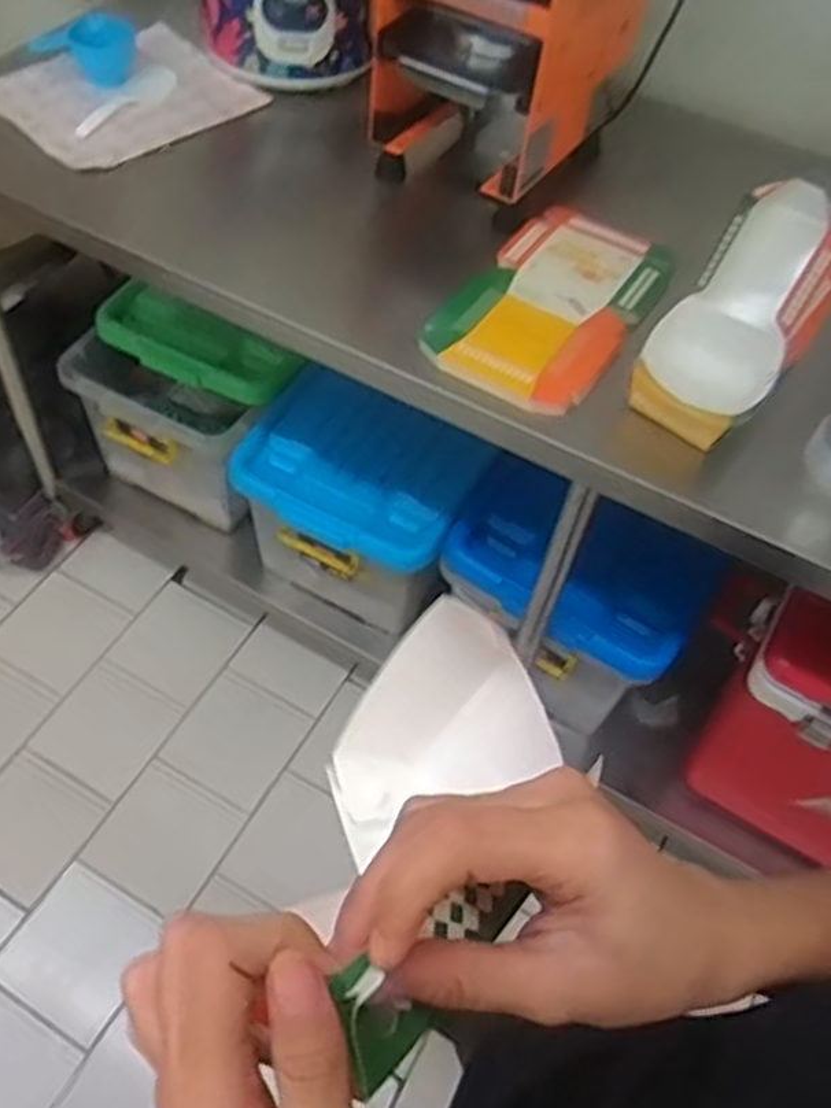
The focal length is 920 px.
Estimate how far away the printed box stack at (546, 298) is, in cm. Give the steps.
Edges: (607, 226), (481, 391)
Actual size ≈ 22.3 cm
Apparent size = sqrt((607 - 481)^2 + (391 - 226)^2) = 208 px
Distance = focal length * actual size / apparent size = 920 * 22.3 / 208 = 98.6 cm
